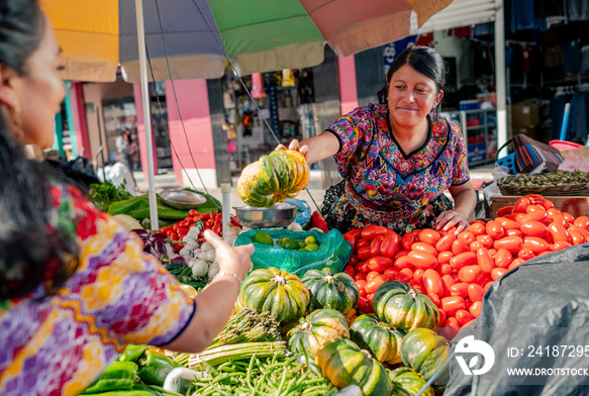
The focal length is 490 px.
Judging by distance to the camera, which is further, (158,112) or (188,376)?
(158,112)

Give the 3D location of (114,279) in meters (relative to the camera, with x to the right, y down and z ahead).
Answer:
(-0.40, 0.18, 1.06)

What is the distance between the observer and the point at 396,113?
10.5 ft

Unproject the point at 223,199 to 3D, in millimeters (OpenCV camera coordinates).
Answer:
(-447, 10, 3078)

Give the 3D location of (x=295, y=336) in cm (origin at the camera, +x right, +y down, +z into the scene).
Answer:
(0, 64, 226)

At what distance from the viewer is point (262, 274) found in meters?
2.52

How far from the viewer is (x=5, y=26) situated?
0.91m

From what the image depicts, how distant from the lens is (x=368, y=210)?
354 centimetres

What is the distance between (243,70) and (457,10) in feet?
18.8

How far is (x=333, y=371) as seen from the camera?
202 cm

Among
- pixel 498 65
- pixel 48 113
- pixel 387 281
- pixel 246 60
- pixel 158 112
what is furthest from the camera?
pixel 158 112

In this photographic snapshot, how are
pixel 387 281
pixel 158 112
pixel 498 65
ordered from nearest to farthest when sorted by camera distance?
pixel 387 281 < pixel 498 65 < pixel 158 112

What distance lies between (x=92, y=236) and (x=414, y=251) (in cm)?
217

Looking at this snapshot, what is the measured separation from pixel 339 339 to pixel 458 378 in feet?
1.60

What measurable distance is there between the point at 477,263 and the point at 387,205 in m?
0.85

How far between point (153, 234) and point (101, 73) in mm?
2435

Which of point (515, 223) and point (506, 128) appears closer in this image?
point (515, 223)

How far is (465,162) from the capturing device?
3660 millimetres

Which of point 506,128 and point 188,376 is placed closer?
point 188,376

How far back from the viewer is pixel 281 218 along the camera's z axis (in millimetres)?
3009

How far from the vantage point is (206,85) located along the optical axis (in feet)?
38.9

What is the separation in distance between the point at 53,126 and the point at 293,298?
1543mm

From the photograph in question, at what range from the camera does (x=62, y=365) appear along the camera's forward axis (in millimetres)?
1033
